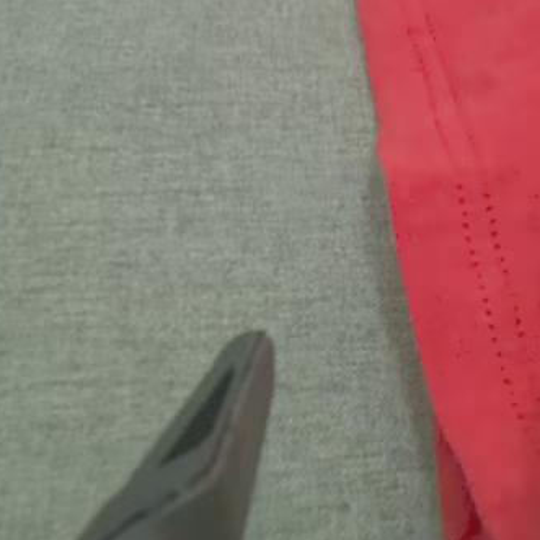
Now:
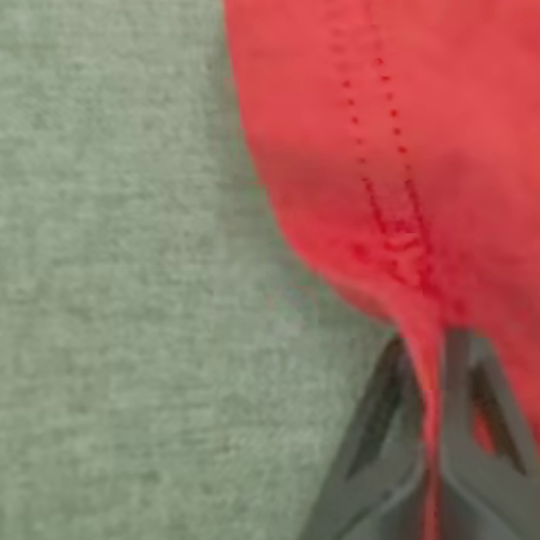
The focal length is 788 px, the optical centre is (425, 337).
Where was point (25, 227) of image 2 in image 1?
[241, 326]
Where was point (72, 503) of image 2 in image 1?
[292, 527]
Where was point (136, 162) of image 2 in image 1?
[316, 275]
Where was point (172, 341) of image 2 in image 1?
[353, 409]
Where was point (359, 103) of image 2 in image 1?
[482, 226]
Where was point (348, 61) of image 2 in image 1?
[471, 193]
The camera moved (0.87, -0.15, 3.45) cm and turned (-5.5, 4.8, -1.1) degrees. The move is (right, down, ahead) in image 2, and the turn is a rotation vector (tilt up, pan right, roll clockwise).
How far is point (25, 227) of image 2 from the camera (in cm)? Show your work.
In image 1: (241, 326)
Lens distortion: small
Without the rotation = (241, 326) rotated by (5.5, -4.8, 1.1) degrees = (169, 245)
Shift in x = 169 - 25 = 144 px
Pixels from centre = 169 - 425 = -256 px
Depth = (focal length × move right - pixels from centre × move ahead) / shift = (788 × 0.87 - (-256) × 3.45) / 144 = (685.56 - (-883.2)) / 144 = 1568.76 / 144 = 10.9 cm
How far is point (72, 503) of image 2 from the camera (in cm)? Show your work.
In image 1: (292, 527)
Lens distortion: small
Without the rotation = (292, 527) rotated by (5.5, -4.8, 1.1) degrees = (223, 448)
Shift in x = 223 - 72 = 151 px
Pixels from centre = 223 - 425 = -202 px
Depth = (focal length × move right - pixels from centre × move ahead) / shift = (788 × 0.87 - (-202) × 3.45) / 151 = (685.56 - (-696.9)) / 151 = 1382.46 / 151 = 9.2 cm
